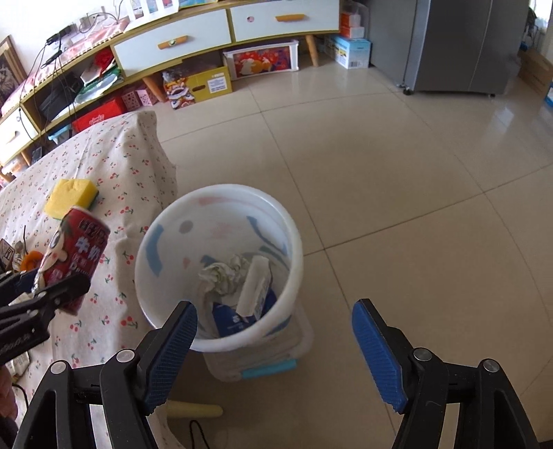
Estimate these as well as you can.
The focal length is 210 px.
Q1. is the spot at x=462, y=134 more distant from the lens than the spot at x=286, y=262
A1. yes

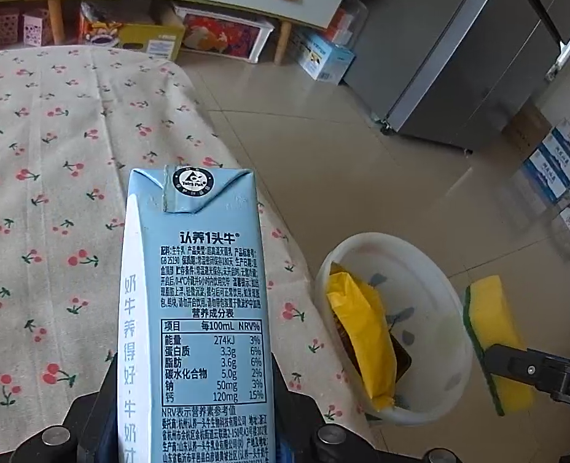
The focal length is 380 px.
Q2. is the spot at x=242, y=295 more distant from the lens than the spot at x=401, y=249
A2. no

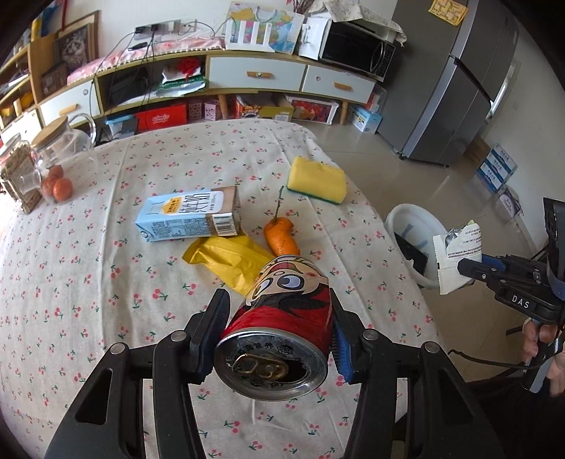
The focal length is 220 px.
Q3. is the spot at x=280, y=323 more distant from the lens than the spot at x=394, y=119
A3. no

